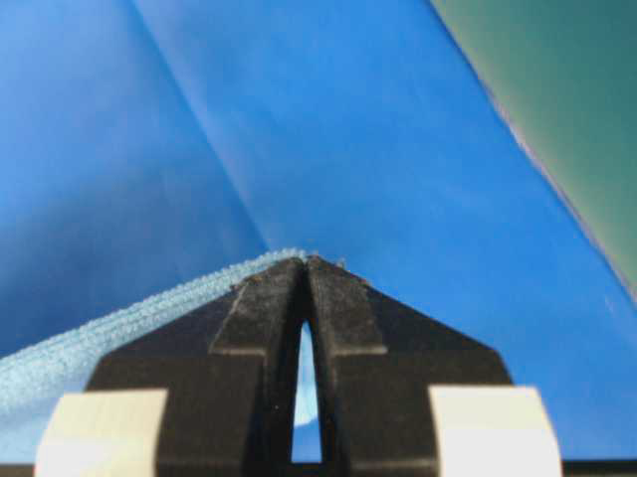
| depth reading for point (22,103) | 13 inches. |
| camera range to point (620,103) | 15 inches. |
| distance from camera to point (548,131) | 14 inches. |
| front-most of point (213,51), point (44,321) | Point (44,321). |
